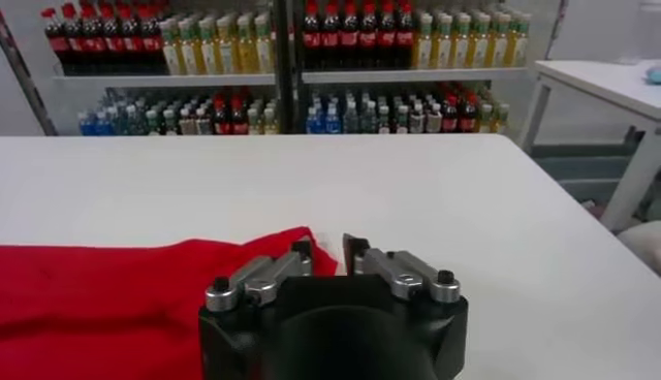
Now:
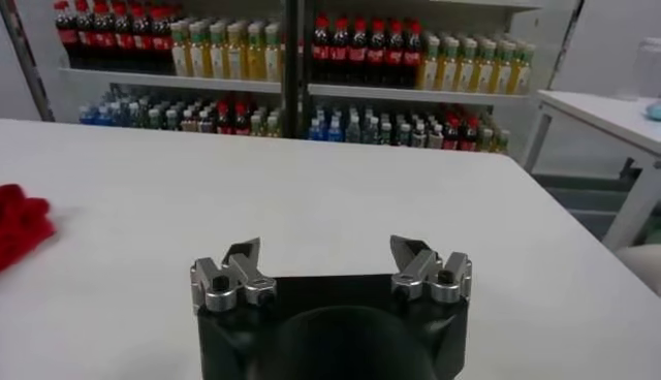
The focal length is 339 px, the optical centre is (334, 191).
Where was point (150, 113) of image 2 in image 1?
[147, 114]
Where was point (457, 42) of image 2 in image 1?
[450, 18]
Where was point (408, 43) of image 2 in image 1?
[400, 23]
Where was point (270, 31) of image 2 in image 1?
[259, 22]
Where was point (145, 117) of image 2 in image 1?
[143, 118]
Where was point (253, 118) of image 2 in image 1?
[250, 111]
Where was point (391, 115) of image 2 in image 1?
[388, 97]
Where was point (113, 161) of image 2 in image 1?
[115, 172]
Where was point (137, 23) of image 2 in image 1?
[126, 24]
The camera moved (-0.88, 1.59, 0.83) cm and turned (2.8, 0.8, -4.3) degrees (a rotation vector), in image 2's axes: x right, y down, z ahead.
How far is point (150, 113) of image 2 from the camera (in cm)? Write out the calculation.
In image 1: (147, 114)
Lens distortion: small
Corrected for the turn = (147, 114) rotated by (-2.8, -0.8, 4.3) degrees = (149, 117)
Disparity in y = 117 - 113 = 4 px, too small to triangulate
Depth ~ 138.7 cm
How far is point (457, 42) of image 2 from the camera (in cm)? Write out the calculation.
In image 1: (450, 18)
Lens distortion: small
Corrected for the turn = (450, 18) rotated by (-2.8, -0.8, 4.3) degrees = (454, 48)
Disparity in y = 48 - 42 = 6 px, too small to triangulate
Depth ~ 126.0 cm
